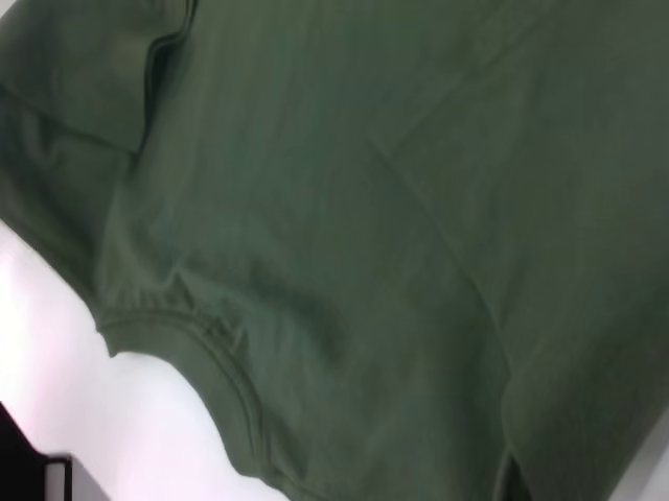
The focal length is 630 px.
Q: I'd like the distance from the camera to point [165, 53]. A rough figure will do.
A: Approx. 42 centimetres.
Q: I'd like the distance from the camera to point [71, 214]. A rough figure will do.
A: Approx. 45 centimetres.
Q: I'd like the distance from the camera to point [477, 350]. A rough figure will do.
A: Approx. 25 centimetres.
